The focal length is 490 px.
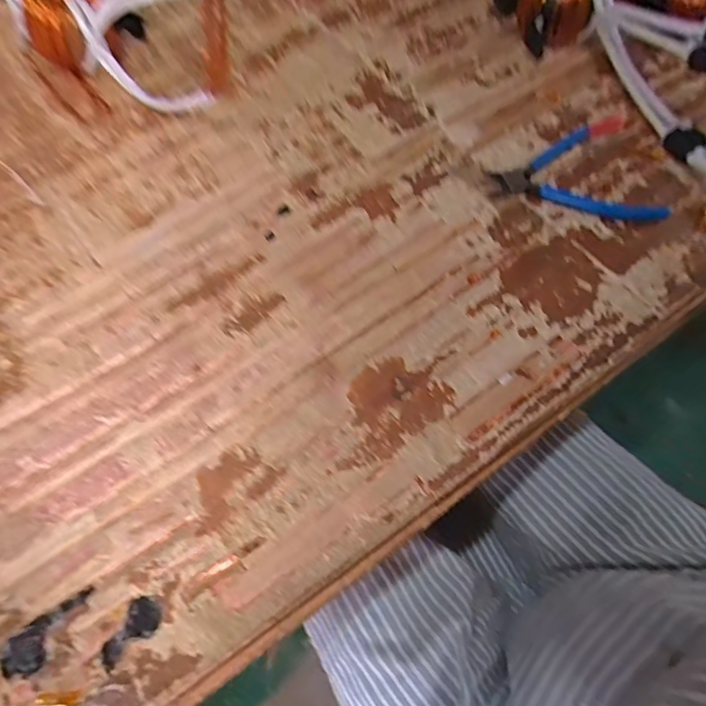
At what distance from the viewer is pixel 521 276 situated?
39.4 cm

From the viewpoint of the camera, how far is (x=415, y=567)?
1.376 ft

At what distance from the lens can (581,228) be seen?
1.351 feet

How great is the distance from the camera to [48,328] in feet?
1.295

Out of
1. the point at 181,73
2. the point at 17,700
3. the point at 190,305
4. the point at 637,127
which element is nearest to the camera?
the point at 17,700

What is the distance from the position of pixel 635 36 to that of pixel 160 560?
59.3 centimetres

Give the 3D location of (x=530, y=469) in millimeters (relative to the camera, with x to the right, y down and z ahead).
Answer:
(158, 104, 439)

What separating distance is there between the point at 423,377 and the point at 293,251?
0.512ft

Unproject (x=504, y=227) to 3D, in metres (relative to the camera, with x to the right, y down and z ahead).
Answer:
(0.128, -0.106, 0.418)

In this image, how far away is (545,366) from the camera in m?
0.364

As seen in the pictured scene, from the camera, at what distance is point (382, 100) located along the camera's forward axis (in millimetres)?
504

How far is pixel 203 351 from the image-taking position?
0.380 m

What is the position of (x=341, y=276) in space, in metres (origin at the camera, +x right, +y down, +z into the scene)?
(-0.009, -0.063, 0.406)

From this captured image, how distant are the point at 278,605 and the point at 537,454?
25.8cm

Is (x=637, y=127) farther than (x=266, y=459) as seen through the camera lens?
Yes

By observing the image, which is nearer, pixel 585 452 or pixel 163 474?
pixel 163 474

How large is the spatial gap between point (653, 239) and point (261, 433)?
348 millimetres

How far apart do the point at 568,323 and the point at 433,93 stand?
0.937 ft

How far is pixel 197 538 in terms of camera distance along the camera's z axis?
321 millimetres

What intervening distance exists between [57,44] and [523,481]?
0.629 meters

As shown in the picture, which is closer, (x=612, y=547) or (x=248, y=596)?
(x=248, y=596)

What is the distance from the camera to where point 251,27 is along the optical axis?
1.845ft

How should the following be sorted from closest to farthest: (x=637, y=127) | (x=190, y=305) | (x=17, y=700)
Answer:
1. (x=17, y=700)
2. (x=190, y=305)
3. (x=637, y=127)
